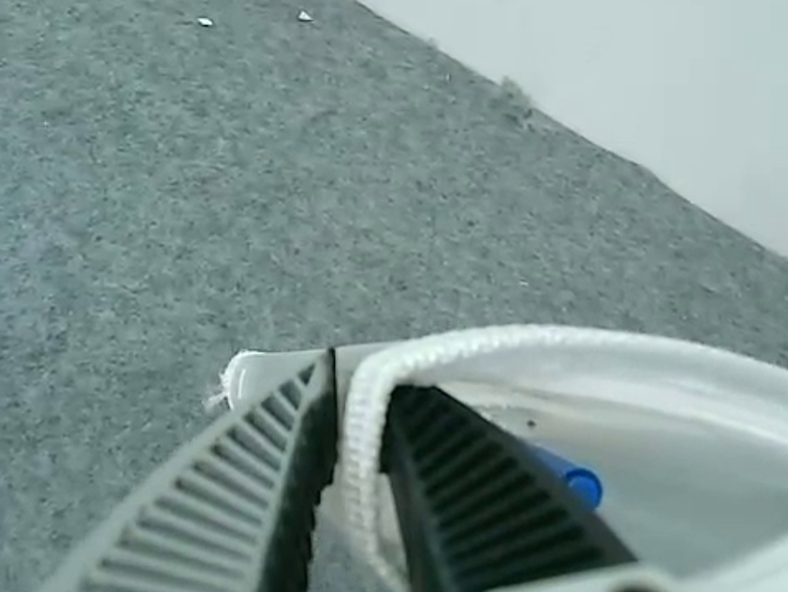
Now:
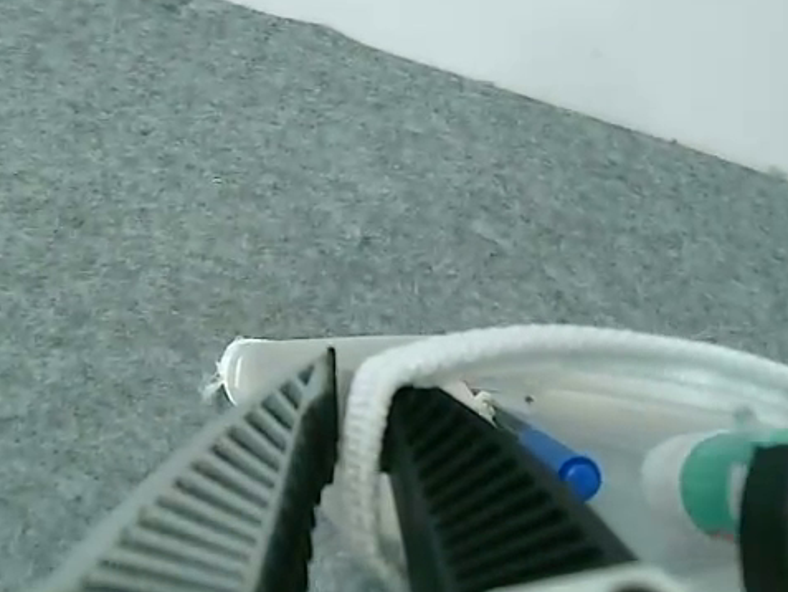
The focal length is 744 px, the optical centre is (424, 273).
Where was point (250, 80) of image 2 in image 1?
[567, 200]
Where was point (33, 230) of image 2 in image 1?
[367, 282]
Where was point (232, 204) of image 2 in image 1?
[531, 309]
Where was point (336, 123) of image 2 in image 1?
[636, 260]
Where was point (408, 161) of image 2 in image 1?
[698, 315]
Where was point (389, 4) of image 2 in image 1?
[714, 165]
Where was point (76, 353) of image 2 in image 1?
hidden
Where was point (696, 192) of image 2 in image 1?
out of view
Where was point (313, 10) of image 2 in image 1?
[638, 152]
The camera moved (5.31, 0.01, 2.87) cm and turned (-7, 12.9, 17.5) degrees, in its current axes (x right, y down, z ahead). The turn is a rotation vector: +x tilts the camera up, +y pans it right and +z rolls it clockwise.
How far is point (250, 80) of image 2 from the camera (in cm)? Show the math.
Same point in image 1: (567, 200)
Lens distortion: small
Corrected for the turn = (567, 200) rotated by (7, -12.9, -17.5) degrees = (359, 95)
Shift in x = 359 - 250 = 109 px
Pixels from centre = 359 - 424 = -65 px
Depth = (focal length * move right - pixels from centre * move ahead) / shift = (744 * 5.31 - (-65) * 2.87) / 109 = (3950.64 - (-186.55)) / 109 = 4137.19 / 109 = 38.0 cm
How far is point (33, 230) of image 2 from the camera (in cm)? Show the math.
Same point in image 1: (367, 282)
Lens distortion: small
Corrected for the turn = (367, 282) rotated by (7, -12.9, -17.5) degrees = (186, 234)
Shift in x = 186 - 33 = 153 px
Pixels from centre = 186 - 424 = -238 px
Depth = (focal length * move right - pixels from centre * move ahead) / shift = (744 * 5.31 - (-238) * 2.87) / 153 = (3950.64 - (-683.06)) / 153 = 4633.7 / 153 = 30.3 cm
